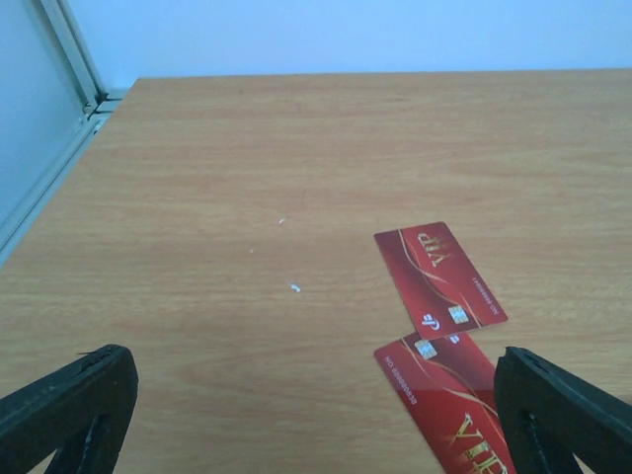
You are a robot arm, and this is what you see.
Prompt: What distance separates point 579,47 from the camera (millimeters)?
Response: Roughly 433 mm

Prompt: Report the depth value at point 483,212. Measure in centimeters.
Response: Roughly 28.5 cm

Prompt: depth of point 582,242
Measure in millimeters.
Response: Roughly 262 mm

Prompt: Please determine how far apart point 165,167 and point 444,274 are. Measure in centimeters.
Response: Roughly 24.5 cm

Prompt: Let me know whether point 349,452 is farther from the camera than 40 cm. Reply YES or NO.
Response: NO

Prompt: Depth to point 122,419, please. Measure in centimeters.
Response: Roughly 8.9 cm

